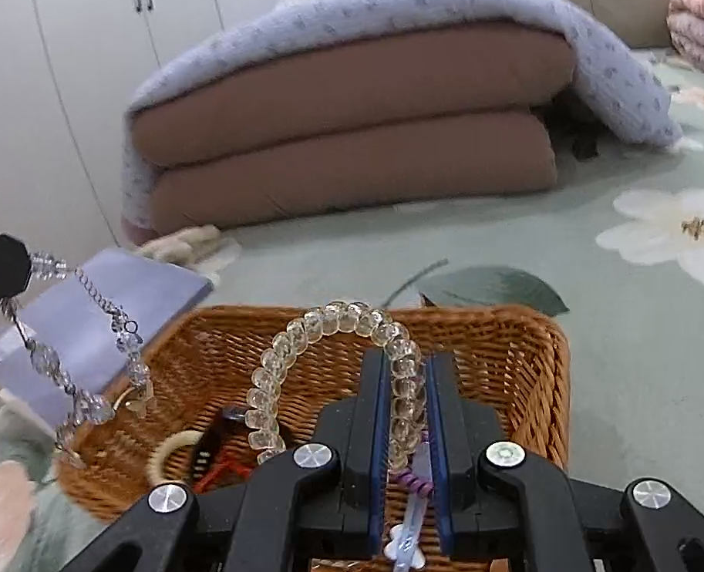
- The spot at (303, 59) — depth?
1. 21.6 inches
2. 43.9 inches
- 1. 21.6 inches
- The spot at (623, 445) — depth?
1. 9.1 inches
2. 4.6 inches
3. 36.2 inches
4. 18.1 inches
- 1. 9.1 inches
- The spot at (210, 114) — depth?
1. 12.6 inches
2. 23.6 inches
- 2. 23.6 inches
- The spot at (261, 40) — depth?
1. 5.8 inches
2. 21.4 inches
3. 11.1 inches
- 2. 21.4 inches
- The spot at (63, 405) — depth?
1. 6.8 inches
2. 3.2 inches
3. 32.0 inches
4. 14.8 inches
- 4. 14.8 inches
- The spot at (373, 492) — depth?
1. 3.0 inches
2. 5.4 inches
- 1. 3.0 inches
